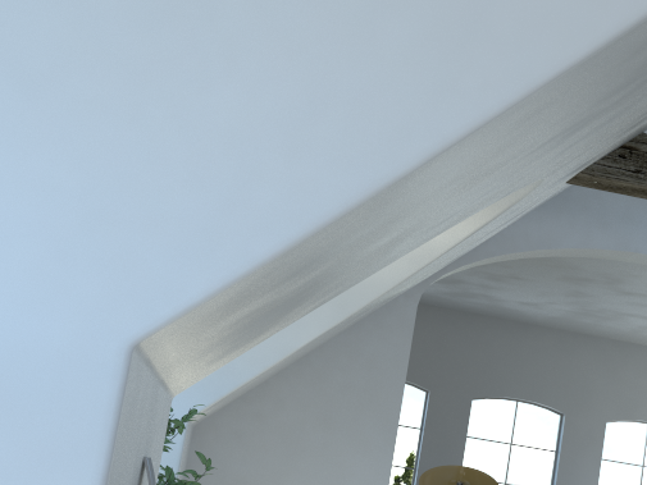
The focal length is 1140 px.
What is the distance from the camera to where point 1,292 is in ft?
4.47

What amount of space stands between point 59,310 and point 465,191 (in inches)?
39.4

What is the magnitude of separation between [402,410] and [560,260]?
3.42m

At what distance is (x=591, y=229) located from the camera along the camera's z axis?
6.03 meters

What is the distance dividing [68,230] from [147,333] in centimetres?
15

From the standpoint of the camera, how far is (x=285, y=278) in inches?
66.0

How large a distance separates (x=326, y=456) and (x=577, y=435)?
5.98m

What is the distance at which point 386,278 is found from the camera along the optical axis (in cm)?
442

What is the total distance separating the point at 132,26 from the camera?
1366 mm

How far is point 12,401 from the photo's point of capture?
1.34 meters

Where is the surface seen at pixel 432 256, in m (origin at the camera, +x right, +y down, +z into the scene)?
(0.42, 0.05, 4.34)

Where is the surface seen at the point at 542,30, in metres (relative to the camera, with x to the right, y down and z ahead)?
(0.26, -0.26, 1.37)

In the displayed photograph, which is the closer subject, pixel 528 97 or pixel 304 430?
pixel 528 97

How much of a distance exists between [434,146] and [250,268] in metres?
0.27

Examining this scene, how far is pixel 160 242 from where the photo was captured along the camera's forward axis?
1385mm

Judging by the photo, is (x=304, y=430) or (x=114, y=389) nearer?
(x=114, y=389)

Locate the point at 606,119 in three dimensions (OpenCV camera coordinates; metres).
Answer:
(0.67, -0.29, 2.66)

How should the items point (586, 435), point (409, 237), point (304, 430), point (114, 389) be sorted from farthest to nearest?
point (586, 435), point (304, 430), point (409, 237), point (114, 389)

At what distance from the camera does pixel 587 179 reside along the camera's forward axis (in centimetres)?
483

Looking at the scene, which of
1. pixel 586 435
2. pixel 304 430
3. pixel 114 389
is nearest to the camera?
pixel 114 389

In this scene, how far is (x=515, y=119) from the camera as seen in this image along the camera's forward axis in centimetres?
154

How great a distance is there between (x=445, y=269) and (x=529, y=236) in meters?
0.50

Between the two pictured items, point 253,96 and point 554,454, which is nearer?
point 253,96
